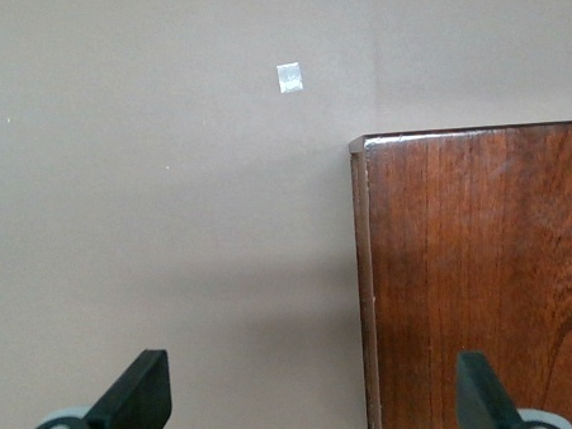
Query: Check which of the surface at (357,90) and the surface at (528,264) is farther from the camera.
Result: the surface at (357,90)
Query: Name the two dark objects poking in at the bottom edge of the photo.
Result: The gripper's fingers
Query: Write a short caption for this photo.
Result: A robot gripper faces a plain wall with a small pale patch on it, beside a glossy brown wooden panel.
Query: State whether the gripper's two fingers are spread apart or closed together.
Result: Spread apart
Query: What depth would a depth sensor at the camera report for the small pale tape square at (288,78) in metres?
Result: about 0.53 m
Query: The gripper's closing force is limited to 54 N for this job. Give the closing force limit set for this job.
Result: 54 N
